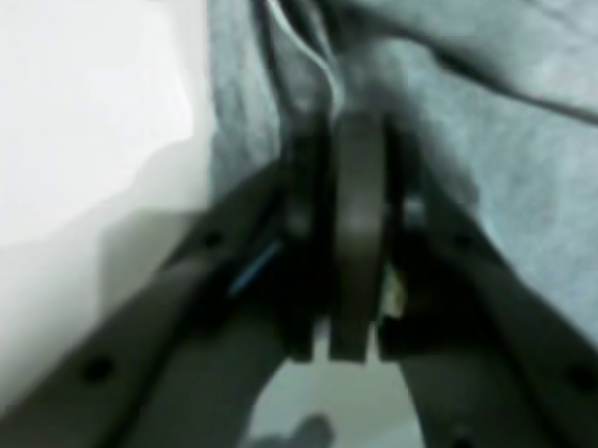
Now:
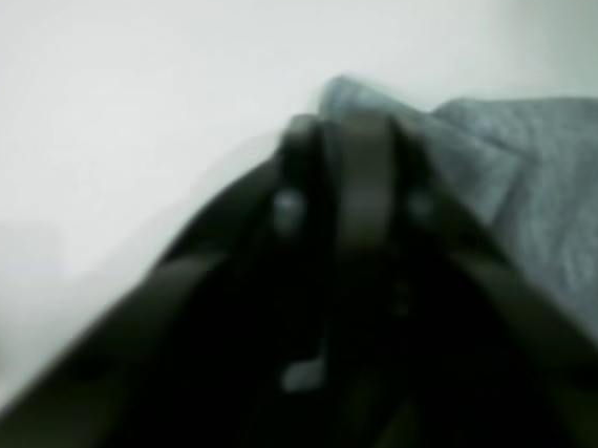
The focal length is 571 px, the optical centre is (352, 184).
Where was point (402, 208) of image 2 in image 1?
on the gripper
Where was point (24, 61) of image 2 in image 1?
out of view
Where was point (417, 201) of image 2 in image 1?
on the gripper
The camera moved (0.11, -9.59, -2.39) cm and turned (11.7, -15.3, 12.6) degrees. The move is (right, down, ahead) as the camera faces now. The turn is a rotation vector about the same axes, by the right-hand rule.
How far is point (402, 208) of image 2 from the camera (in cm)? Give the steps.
Match in image 1: it moves with the camera, so can't triangulate
Estimated depth ≈ 9.4 cm
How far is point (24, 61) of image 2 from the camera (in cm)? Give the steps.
Match in image 1: out of view, so can't triangulate
Estimated depth ≈ 10.6 cm
